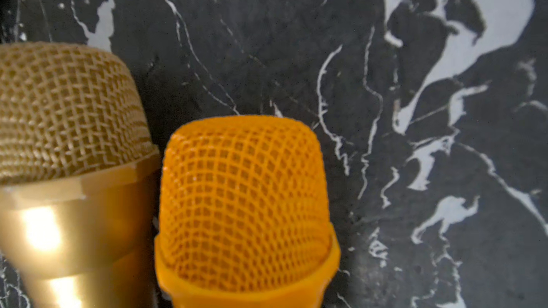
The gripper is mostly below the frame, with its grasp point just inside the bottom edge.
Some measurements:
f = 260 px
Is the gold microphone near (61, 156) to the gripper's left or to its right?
left
